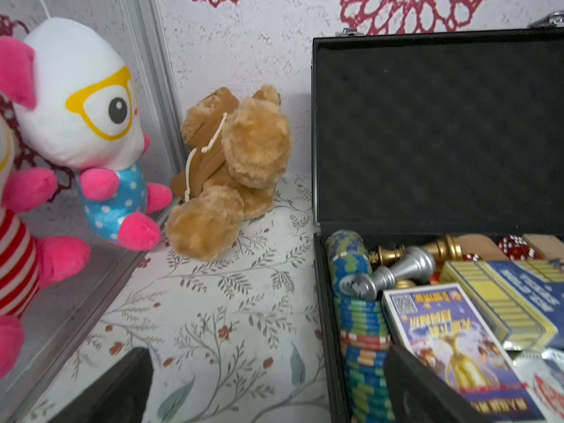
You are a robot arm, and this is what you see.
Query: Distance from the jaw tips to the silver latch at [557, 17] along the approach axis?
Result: I'd say 27.5 centimeters.
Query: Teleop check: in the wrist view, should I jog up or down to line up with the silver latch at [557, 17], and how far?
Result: 14.6 centimeters up in the tool frame.
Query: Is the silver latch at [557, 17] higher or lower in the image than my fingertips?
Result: In the image, the silver latch at [557, 17] appears higher than the fingertips.
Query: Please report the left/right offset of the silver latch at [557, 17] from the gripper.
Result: From here, 31.0 centimeters to the right.
